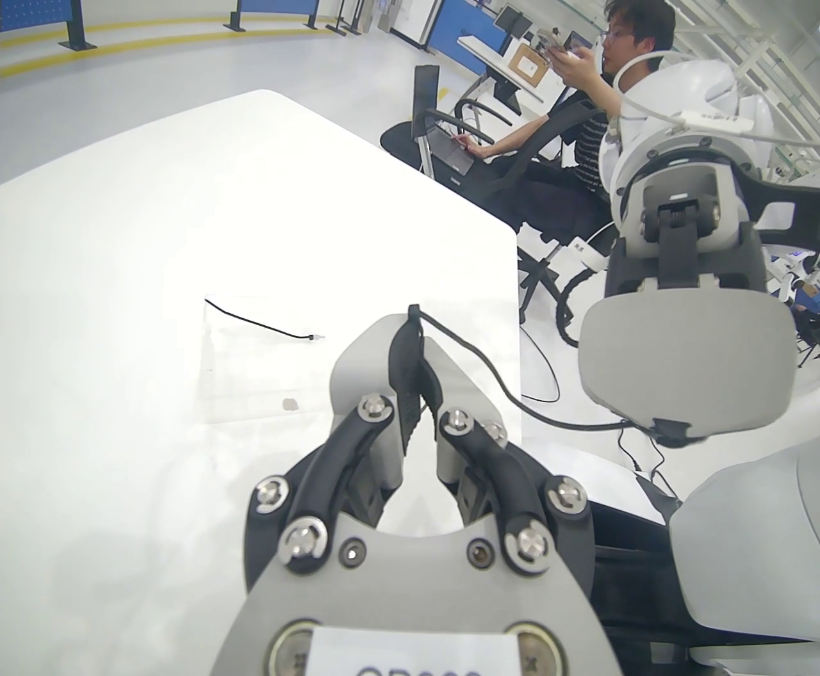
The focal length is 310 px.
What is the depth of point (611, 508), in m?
0.648
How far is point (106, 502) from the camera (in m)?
0.173
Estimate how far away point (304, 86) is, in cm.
220.3
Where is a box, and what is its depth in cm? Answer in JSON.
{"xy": [528, 64], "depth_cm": 196.9}
